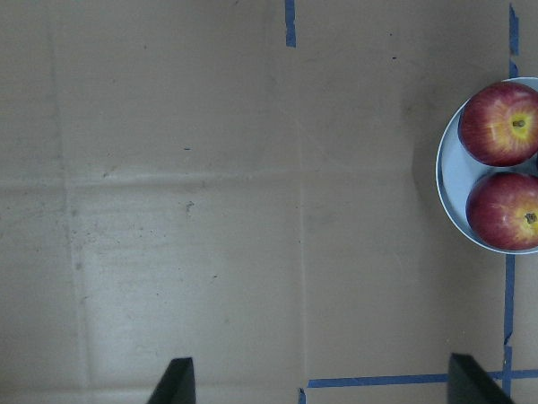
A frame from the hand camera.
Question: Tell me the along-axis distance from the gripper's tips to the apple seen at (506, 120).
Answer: 0.221m or so.

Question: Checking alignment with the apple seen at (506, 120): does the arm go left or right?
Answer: Right, that's it.

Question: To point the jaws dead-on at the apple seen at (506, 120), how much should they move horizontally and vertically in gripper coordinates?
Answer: Move 0.178m to the right and 0.120m up.

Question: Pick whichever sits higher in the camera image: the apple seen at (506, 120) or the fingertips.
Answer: The apple seen at (506, 120) is higher in the camera image.

